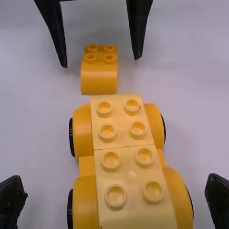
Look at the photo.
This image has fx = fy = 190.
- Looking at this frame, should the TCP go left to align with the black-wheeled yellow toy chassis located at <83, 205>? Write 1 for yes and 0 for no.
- 1
